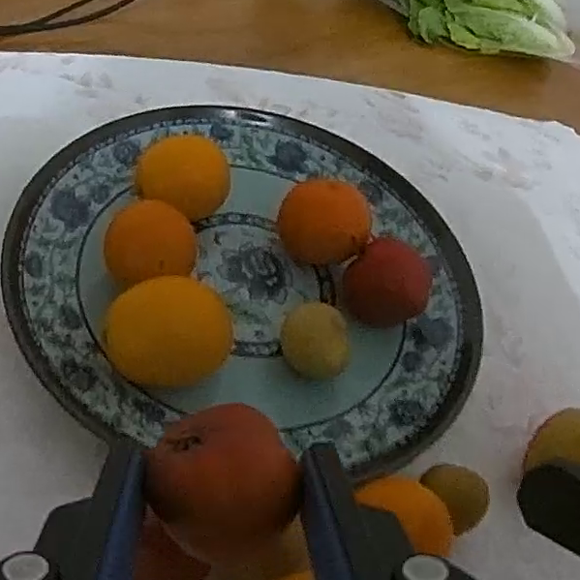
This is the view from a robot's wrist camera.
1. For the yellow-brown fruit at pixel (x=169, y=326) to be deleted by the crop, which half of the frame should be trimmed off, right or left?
left
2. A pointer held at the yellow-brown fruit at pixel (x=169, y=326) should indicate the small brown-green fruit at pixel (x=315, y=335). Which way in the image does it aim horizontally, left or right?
right
